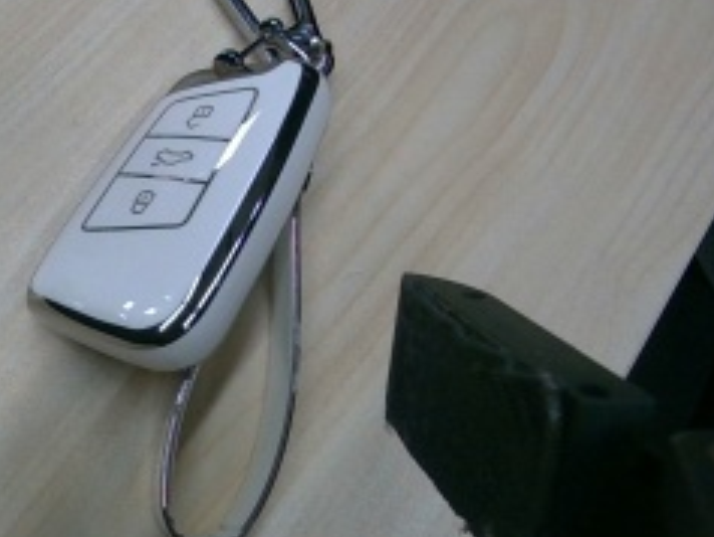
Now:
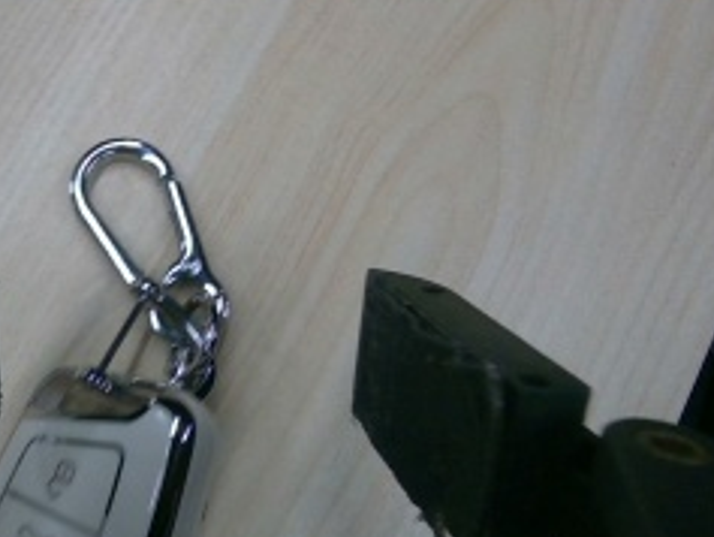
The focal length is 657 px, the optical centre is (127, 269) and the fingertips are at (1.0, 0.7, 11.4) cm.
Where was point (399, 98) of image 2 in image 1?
out of view
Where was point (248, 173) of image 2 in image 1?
out of view
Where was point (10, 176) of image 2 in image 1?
out of view
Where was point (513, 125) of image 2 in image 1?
out of view
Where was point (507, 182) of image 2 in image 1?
[570, 24]
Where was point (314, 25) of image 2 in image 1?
out of view
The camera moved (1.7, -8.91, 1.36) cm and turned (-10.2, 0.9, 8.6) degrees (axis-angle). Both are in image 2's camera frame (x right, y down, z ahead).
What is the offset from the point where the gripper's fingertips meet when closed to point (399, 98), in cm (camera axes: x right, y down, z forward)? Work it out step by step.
In image 1: out of view, so can't triangulate
Depth ≈ 14.3 cm
Right of the camera = (x - centre x) * depth / focal length = (399 - 127) * 14.3 / 657 = 5.9 cm
Down from the camera = (y - centre y) * depth / focal length = (98 - 269) * 14.3 / 657 = -3.7 cm
Offset = (right, down, depth) - fingertips = (5.9, -3.7, 14.3) - (1.0, 0.7, 11.4) = (4.9, -4.4, 2.9) cm
Between the fingers? no
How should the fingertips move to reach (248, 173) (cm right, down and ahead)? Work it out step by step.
In image 1: out of view, so can't triangulate
Depth ≈ 13.9 cm
Right of the camera = (x - centre x) * depth / focal length = (248 - 127) * 13.9 / 657 = 2.6 cm
Down from the camera = (y - centre y) * depth / focal length = (173 - 269) * 13.9 / 657 = -2.0 cm
Offset = (right, down, depth) - fingertips = (2.6, -2.0, 13.9) - (1.0, 0.7, 11.4) = (1.6, -2.7, 2.5) cm
Between the fingers? no
